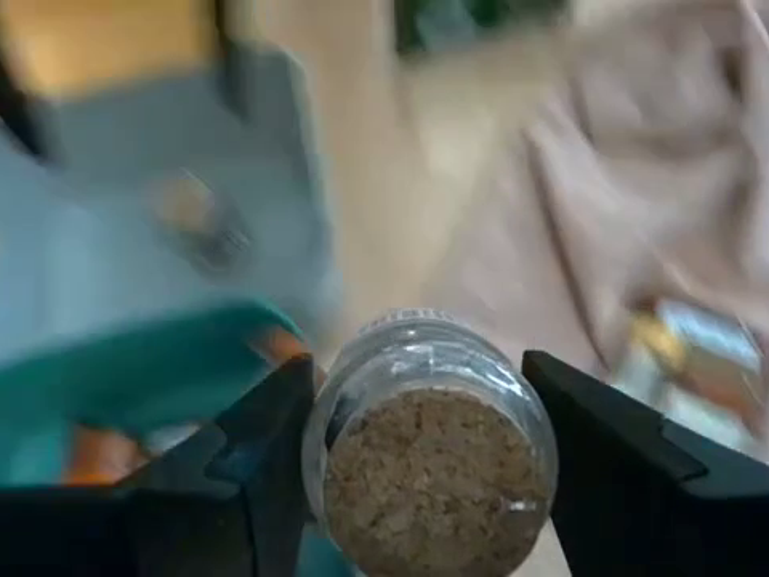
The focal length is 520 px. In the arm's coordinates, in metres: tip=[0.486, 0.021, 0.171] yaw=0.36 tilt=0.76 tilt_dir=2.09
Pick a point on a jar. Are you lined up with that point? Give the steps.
Jar: pixel (430, 447)
Spot straight below the gripper: (418, 376)
Offset right in the picture ~ 0.003 m
Offset up in the picture ~ -0.018 m
Picture right, in the arm's axes = (cos(yaw), sin(yaw)) = (cos(0.36), sin(0.36)) = (0.936, 0.352)
Picture up, in the arm's axes = (-sin(yaw), cos(yaw)) = (-0.352, 0.936)
Move = offset right * picture right + offset up * picture up = 0.003 * (0.936, 0.352) + (-0.018) * (-0.352, 0.936) = (0.009, -0.016) m
Target = tip + move = (0.486, 0.021) + (0.009, -0.016) = (0.495, 0.005) m
Distance to move = sqrt(0.009**2 + (-0.016)**2) = 0.018 m
Lined up (within 0.02 m)? 0.018 < 0.02, so yes
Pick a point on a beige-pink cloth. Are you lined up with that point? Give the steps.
Beige-pink cloth: pixel (659, 193)
Spot straight below the gripper: (418, 376)
Offset right in the picture ~ 0.122 m
Offset up in the picture ~ 0.126 m
Picture right, in the arm's axes = (cos(yaw), sin(yaw)) = (cos(0.36), sin(0.36)) = (0.936, 0.352)
Picture up, in the arm's axes = (-sin(yaw), cos(yaw)) = (-0.352, 0.936)
Move = offset right * picture right + offset up * picture up = 0.122 * (0.936, 0.352) + 0.126 * (-0.352, 0.936) = (0.070, 0.161) m
Target = tip + move = (0.486, 0.021) + (0.070, 0.161) = (0.556, 0.182) m
Distance to move = sqrt(0.070**2 + 0.161**2) = 0.176 m
Lined up (within 0.02 m)? 0.176 >= 0.02, so no
